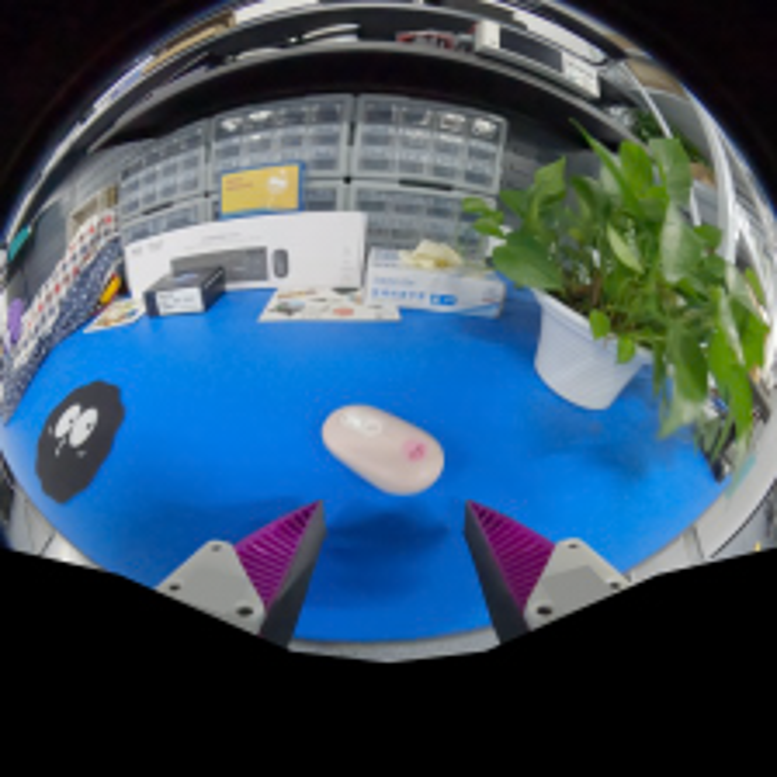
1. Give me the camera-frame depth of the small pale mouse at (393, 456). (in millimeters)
214 millimeters
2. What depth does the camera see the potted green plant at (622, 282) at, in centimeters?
21.2 centimeters
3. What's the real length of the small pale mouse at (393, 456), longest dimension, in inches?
3.7 inches
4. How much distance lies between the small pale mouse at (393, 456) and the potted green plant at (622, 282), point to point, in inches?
10.5 inches
